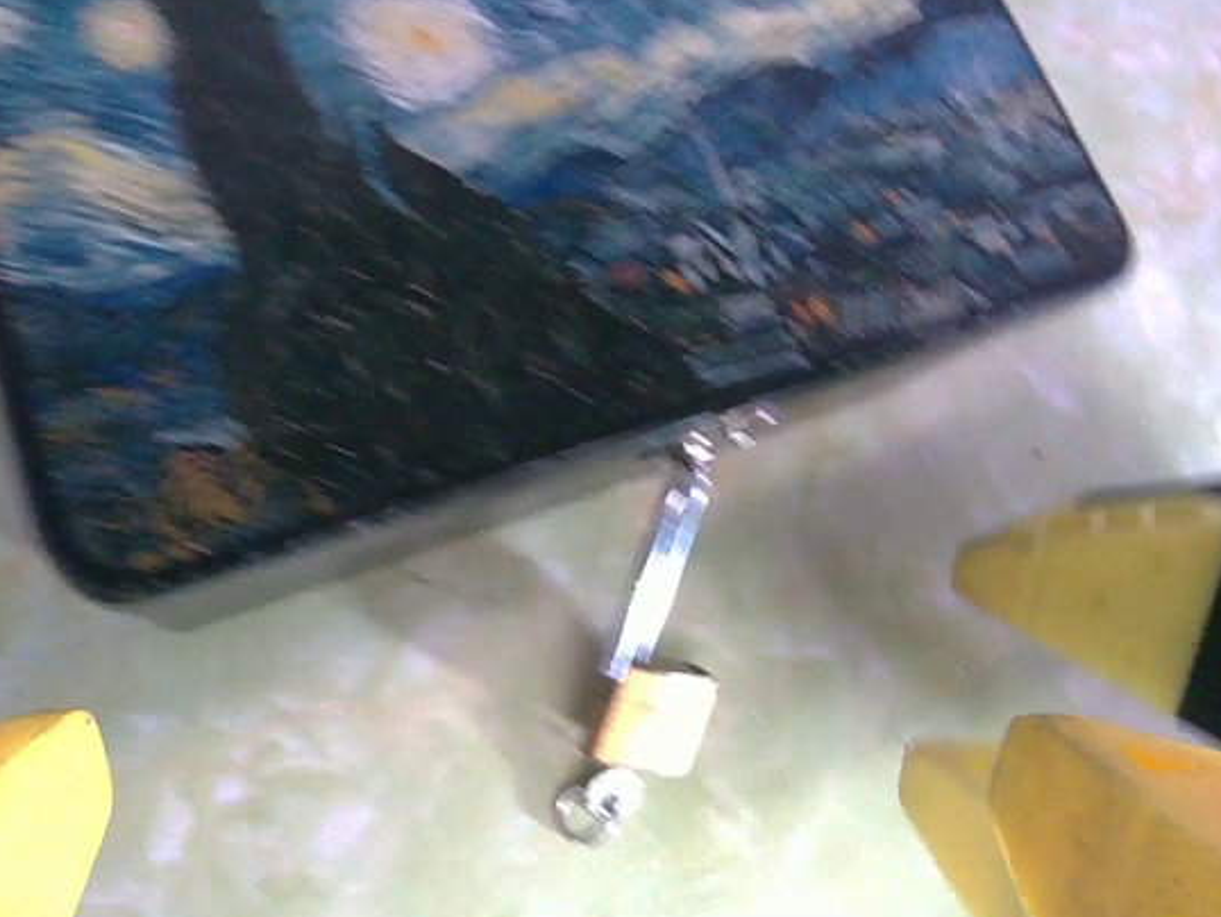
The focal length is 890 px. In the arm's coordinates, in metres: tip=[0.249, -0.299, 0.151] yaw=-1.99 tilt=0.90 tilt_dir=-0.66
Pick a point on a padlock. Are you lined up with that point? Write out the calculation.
Padlock: at (657, 713)
Going straight down, the gripper lands at: (387, 727)
Offset right in the picture ≈ 0.067 m
Offset up in the picture ≈ 0.005 m
Picture right, in the arm's axes = (cos(yaw), sin(yaw)) = (cos(-1.99), sin(-1.99)) = (-0.407, -0.913)
Picture up, in the arm's axes = (-sin(yaw), cos(yaw)) = (0.913, -0.407)
Move = offset right × picture right + offset up × picture up = 0.067 × (-0.407, -0.913) + 0.005 × (0.913, -0.407) = (-0.023, -0.063) m
New position = tip + move = (0.249, -0.299) + (-0.023, -0.063) = (0.226, -0.362) m
Length of the move = √((-0.023)² + (-0.063)²) = 0.067 m
Lined up (within 0.02 m)? 0.067 ≥ 0.02, so no
